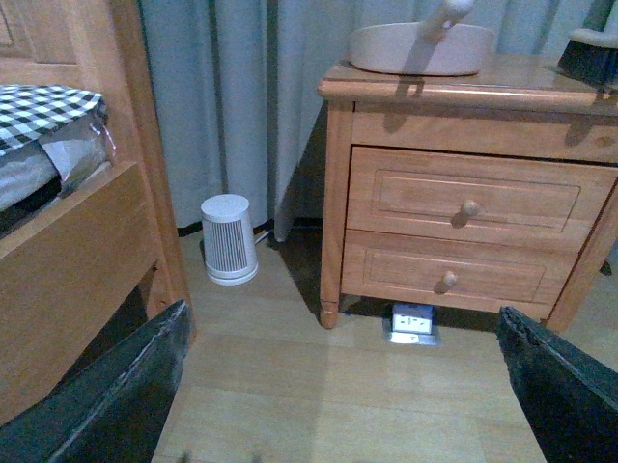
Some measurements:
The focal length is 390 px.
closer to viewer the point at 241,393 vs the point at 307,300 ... The point at 241,393
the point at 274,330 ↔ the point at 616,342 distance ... 25.3 inches
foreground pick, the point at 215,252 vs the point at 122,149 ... The point at 122,149
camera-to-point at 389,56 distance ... 21.5 inches
